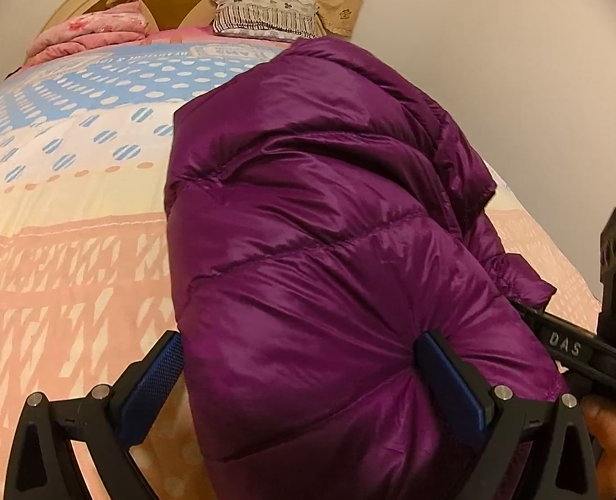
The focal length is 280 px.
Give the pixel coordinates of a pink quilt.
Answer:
(87, 33)

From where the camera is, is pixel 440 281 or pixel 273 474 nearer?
pixel 273 474

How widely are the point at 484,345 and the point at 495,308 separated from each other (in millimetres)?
21

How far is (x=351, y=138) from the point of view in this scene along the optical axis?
0.11 metres

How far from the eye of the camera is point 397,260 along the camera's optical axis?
0.10m

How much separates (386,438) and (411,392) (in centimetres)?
2.0

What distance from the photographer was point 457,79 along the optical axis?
1280 millimetres

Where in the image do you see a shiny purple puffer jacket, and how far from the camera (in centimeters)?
(325, 230), 9.7 centimeters

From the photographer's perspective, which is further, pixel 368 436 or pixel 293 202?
pixel 293 202

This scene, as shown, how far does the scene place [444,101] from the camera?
1.43 meters

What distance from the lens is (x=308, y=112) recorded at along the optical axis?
0.11 meters

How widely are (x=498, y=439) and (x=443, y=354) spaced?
4.2 centimetres

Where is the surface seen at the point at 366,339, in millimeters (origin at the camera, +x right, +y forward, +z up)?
(20, 91, -31)

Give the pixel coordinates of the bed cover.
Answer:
(52, 257)

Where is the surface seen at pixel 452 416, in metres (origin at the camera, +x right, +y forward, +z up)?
(0.046, 0.067, -0.052)

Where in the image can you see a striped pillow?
(267, 16)

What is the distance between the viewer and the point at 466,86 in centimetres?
123.7

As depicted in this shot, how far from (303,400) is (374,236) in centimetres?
6.2

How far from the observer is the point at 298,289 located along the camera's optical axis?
0.291 ft

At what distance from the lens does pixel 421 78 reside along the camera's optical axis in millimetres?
1538

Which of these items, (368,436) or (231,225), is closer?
(368,436)
